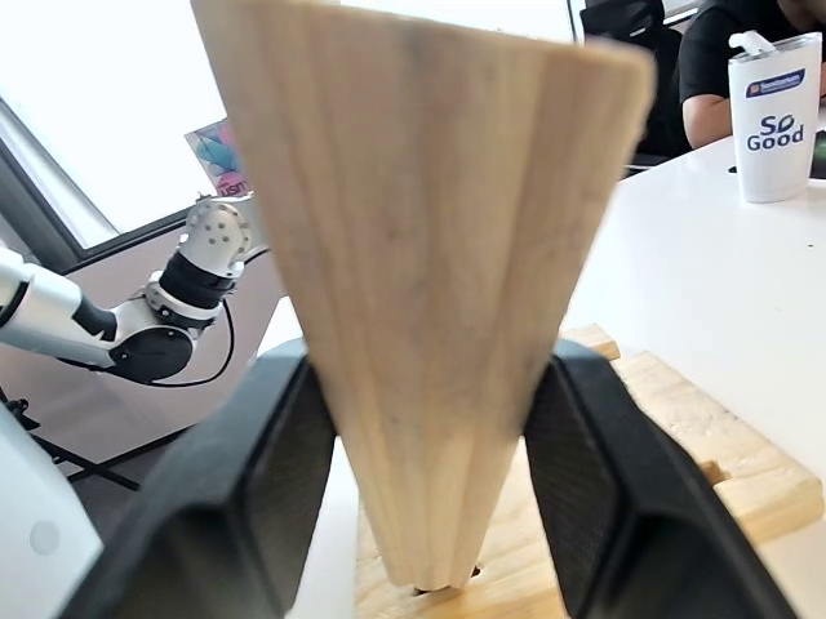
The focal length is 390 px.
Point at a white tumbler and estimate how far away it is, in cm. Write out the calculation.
Pixel: (776, 84)
Endpoints: (775, 44), (775, 200)
Size in the image = 200 - 44 = 156 px
Actual size: about 17.2 cm
Depth = focal length * actual size / size in the image = 390 * 17.2 / 156 = 43.0 cm
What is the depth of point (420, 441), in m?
0.08
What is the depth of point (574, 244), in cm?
6.0
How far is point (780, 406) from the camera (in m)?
0.24
